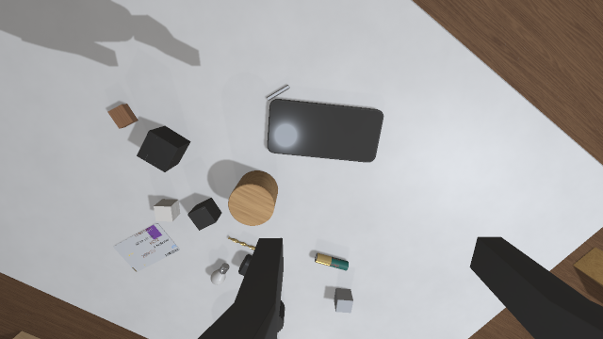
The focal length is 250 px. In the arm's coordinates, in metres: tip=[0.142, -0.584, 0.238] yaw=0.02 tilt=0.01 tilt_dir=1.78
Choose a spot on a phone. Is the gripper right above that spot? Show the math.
Phone: pixel (323, 130)
Spot straight below the gripper: (325, 136)
Error right in the picture ≈ -0.002 m
Error up in the picture ≈ 0.008 m
Picture right, in the arm's axes = (cos(yaw), sin(yaw)) = (cos(0.02), sin(0.02)) = (1.000, 0.020)
Picture up, in the arm's axes = (-sin(yaw), cos(yaw)) = (-0.020, 1.000)
Move = error right × picture right + error up × picture up = -0.002 × (1.000, 0.020) + 0.008 × (-0.020, 1.000) = (-0.002, 0.008) m
Target = tip + move = (0.142, -0.584) + (-0.002, 0.008) = (0.140, -0.576) m
Length of the move = √((-0.002)² + 0.008²) = 0.008 m
Lined up (within 0.02 m)? 0.008 < 0.02, so yes
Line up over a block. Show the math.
Block: pixel (163, 148)
Spot straight below the gripper: (325, 136)
Error right in the picture ≈ -0.193 m
Error up in the picture ≈ -0.008 m
Picture right, in the arm's axes = (cos(yaw), sin(yaw)) = (cos(0.02), sin(0.02)) = (1.000, 0.020)
Picture up, in the arm's axes = (-sin(yaw), cos(yaw)) = (-0.020, 1.000)
Move = error right × picture right + error up × picture up = -0.193 × (1.000, 0.020) + (-0.008) × (-0.020, 1.000) = (-0.193, -0.012) m
Target = tip + move = (0.142, -0.584) + (-0.193, -0.012) = (-0.051, -0.596) m
Length of the move = √((-0.193)² + (-0.012)²) = 0.193 m
Already lined up (within 0.02 m)? 0.193 ≥ 0.02, so no
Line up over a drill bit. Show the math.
Drill bit: pixel (242, 243)
Spot straight below the gripper: (325, 136)
Error right in the picture ≈ -0.119 m
Error up in the picture ≈ -0.162 m
Picture right, in the arm's axes = (cos(yaw), sin(yaw)) = (cos(0.02), sin(0.02)) = (1.000, 0.020)
Picture up, in the arm's axes = (-sin(yaw), cos(yaw)) = (-0.020, 1.000)
Move = error right × picture right + error up × picture up = -0.119 × (1.000, 0.020) + (-0.162) × (-0.020, 1.000) = (-0.116, -0.164) m
Target = tip + move = (0.142, -0.584) + (-0.116, -0.164) = (0.026, -0.748) m
Length of the move = √((-0.116)² + (-0.164)²) = 0.201 m
Already lined up (within 0.02 m)? 0.201 ≥ 0.02, so no
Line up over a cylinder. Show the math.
Cylinder: pixel (253, 198)
Spot straight below the gripper: (325, 136)
Error right in the picture ≈ -0.087 m
Error up in the picture ≈ -0.065 m
Picture right, in the arm's axes = (cos(yaw), sin(yaw)) = (cos(0.02), sin(0.02)) = (1.000, 0.020)
Picture up, in the arm's axes = (-sin(yaw), cos(yaw)) = (-0.020, 1.000)
Move = error right × picture right + error up × picture up = -0.087 × (1.000, 0.020) + (-0.065) × (-0.020, 1.000) = (-0.086, -0.067) m
Target = tip + move = (0.142, -0.584) + (-0.086, -0.067) = (0.056, -0.651) m
Length of the move = √((-0.086)² + (-0.067)²) = 0.109 m
Already lined up (within 0.02 m)? 0.109 ≥ 0.02, so no
